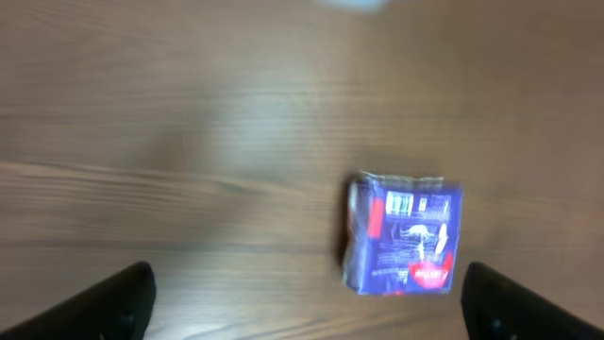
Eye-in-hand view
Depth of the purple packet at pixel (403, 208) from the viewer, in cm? 32.3
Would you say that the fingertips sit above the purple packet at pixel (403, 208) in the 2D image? no
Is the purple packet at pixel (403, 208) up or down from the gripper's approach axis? down
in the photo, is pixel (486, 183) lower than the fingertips no
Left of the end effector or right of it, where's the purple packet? right
